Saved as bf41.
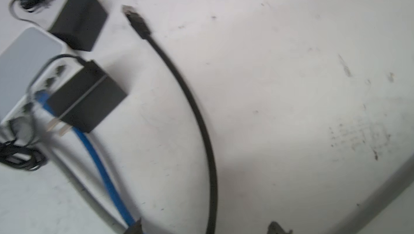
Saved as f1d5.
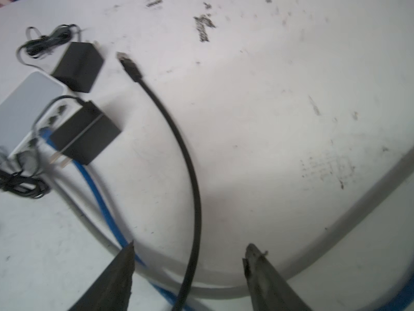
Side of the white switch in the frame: left.
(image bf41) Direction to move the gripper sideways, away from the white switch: right.
